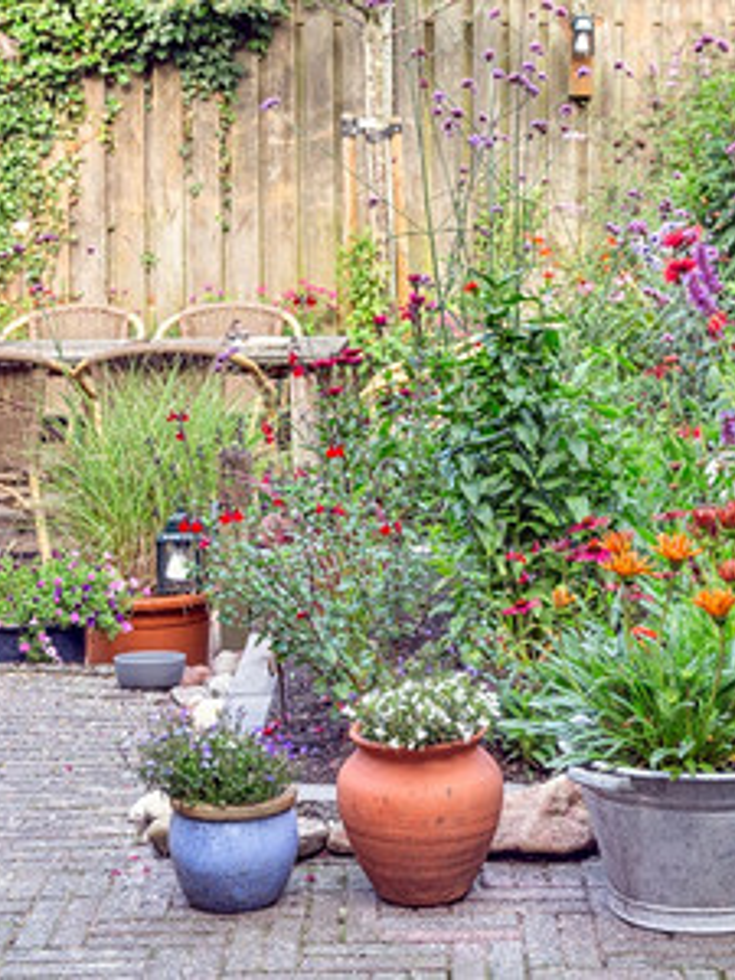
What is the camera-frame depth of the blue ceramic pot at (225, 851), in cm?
315.0
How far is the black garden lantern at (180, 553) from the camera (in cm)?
530.9
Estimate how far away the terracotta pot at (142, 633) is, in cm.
533.2
